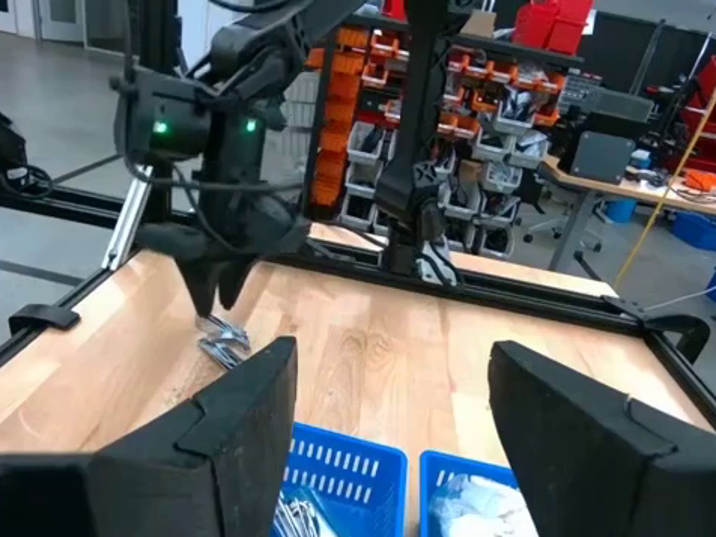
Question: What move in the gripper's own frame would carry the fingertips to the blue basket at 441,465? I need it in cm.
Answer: 6.0 cm to the right / 19.5 cm down / 18.1 cm forward.

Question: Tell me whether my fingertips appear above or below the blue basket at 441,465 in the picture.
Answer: Above.

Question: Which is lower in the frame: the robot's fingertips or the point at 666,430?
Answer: The point at 666,430.

